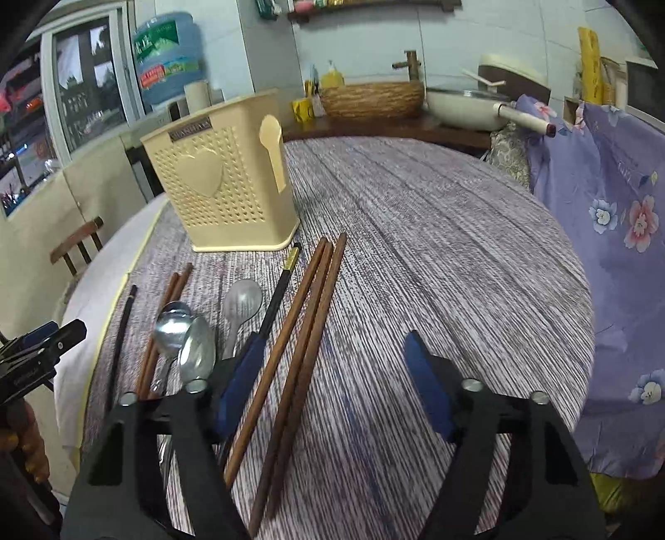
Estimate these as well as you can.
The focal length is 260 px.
Q: Depth ordering question: the brown chopsticks at x=306, y=329 in front of the holder at x=224, y=187 relative to the camera? Return a boolean.
A: True
Q: The holder at x=224, y=187 to the brown chopsticks at x=306, y=329, how far (inches)? Leave out the unit.
A: 5.9
Q: what is distance of the surface at x=132, y=298 to the camera
(Unit: inches) Leave out the unit.
A: 9.0
